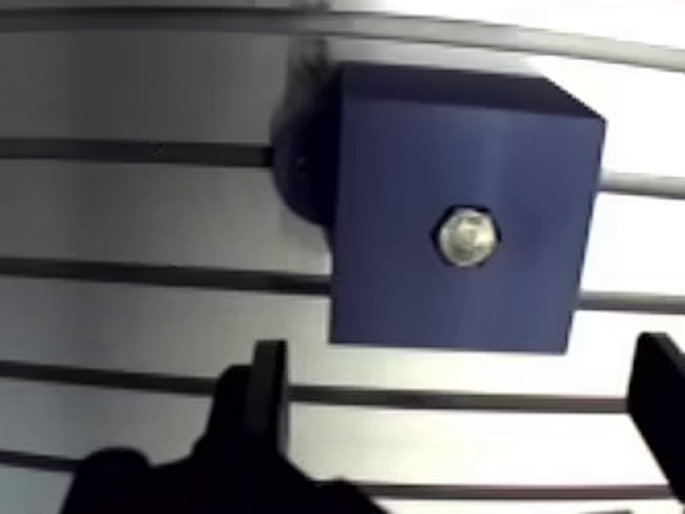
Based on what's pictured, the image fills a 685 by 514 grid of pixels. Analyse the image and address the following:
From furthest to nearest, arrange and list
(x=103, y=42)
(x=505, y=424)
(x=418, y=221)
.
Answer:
(x=505, y=424) > (x=103, y=42) > (x=418, y=221)

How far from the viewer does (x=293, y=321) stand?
31.2cm

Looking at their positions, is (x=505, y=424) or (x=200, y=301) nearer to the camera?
(x=200, y=301)

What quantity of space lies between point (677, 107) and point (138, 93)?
20.0 cm

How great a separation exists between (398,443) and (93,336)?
5.39 inches

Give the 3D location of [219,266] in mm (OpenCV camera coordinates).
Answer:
(-47, 4, 302)

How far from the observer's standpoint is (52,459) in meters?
0.346

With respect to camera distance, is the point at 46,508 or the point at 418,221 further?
the point at 46,508

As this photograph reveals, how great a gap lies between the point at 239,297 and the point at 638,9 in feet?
0.613

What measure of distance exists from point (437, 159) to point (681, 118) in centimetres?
12.5

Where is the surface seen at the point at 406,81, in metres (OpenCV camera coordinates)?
(0.019, -0.053, 0.235)

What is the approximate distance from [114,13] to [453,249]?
0.497ft

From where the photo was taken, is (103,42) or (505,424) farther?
(505,424)

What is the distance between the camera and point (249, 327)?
312 millimetres

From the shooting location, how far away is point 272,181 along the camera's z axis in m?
0.289

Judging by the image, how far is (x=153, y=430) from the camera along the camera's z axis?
33.3cm

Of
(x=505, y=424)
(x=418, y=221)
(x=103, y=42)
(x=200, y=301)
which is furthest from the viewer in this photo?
(x=505, y=424)

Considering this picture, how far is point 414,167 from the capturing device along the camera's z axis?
0.213 m

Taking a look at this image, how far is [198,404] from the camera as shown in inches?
12.92

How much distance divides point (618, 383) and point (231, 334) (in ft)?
0.541

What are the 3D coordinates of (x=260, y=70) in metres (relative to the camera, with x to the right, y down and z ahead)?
(-0.029, -0.066, 0.273)

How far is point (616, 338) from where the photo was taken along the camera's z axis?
0.314 metres

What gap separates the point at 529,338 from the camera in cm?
23.4
